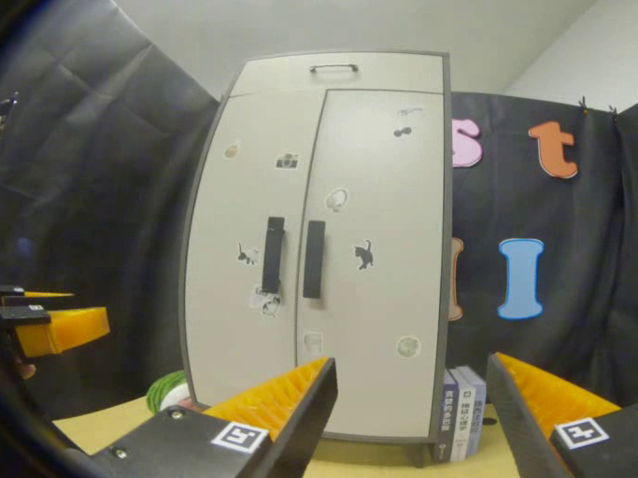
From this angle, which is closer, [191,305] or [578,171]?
[191,305]

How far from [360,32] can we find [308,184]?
2.199 meters

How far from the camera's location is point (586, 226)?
73.7 centimetres

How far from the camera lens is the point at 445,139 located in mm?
518

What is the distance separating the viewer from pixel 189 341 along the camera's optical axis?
1.879 ft

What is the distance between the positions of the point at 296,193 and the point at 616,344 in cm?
118.7

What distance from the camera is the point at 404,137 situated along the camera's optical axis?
21.20 inches

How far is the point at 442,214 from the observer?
49.5cm

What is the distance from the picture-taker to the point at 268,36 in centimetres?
199.0

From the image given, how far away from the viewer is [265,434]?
0.246 ft

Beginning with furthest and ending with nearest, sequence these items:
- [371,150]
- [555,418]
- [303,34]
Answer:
[303,34] → [371,150] → [555,418]

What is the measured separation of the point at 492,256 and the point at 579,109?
899mm

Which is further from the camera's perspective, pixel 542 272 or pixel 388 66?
pixel 542 272

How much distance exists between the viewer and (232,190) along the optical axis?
1.998 ft

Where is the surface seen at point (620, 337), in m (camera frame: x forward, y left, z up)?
(0.583, -1.007, -0.421)

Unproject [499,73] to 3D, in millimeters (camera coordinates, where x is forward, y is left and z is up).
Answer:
(1952, -1490, 1756)

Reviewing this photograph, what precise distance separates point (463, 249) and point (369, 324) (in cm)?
58.6

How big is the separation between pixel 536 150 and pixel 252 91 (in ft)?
3.300

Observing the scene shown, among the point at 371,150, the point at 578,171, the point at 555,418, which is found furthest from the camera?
the point at 578,171

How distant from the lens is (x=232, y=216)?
1.961 feet

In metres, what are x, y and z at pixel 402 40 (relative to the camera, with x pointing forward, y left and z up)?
(1.889, -0.526, 1.859)

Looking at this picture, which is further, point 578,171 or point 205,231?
point 578,171

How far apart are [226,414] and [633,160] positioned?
1404 mm
